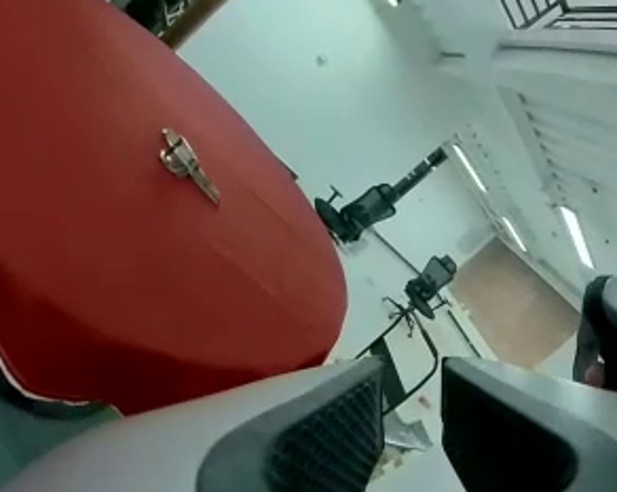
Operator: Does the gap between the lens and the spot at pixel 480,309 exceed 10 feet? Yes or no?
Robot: yes
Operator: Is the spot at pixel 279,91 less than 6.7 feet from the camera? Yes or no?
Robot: no
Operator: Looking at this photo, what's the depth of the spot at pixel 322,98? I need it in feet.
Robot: 12.6 feet
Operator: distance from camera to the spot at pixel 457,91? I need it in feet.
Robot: 12.6 feet
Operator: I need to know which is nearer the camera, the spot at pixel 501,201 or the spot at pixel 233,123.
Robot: the spot at pixel 233,123
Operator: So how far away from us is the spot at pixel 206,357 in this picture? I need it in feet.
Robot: 1.2 feet
